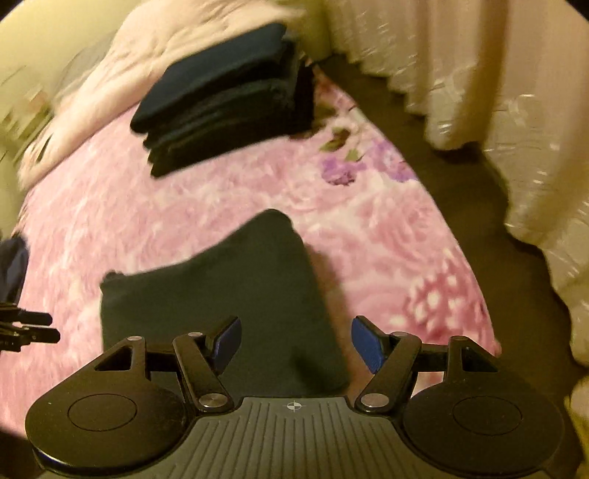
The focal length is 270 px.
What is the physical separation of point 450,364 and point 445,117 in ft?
3.174

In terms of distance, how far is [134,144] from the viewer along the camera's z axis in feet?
2.059

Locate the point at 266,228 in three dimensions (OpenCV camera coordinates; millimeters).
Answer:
(-24, -23, 244)

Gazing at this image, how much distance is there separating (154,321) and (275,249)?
0.499ft

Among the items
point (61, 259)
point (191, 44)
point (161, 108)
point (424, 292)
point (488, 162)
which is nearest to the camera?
point (424, 292)

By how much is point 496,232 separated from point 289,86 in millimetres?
832

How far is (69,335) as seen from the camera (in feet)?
1.273

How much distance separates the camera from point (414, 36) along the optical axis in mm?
694

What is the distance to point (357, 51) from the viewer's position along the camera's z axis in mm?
1252

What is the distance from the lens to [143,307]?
26.6 cm

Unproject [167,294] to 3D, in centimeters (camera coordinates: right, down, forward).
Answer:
(-13.0, 4.1, 26.2)

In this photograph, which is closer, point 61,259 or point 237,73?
point 237,73

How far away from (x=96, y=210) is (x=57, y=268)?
7.34 inches

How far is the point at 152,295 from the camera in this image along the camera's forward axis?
26.6 cm

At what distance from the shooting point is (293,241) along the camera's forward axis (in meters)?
0.239

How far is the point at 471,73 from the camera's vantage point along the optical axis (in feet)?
1.766

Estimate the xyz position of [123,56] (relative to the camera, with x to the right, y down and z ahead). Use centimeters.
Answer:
(-78.4, -91.2, 83.3)

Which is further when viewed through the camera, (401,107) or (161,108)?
(401,107)

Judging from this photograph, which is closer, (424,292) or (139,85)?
(424,292)

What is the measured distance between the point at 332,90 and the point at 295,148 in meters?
0.183

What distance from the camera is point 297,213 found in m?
0.336

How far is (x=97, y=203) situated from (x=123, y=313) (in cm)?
45.8

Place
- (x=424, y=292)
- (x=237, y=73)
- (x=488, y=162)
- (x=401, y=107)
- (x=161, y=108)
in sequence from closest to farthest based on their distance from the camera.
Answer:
(x=424, y=292), (x=237, y=73), (x=161, y=108), (x=488, y=162), (x=401, y=107)
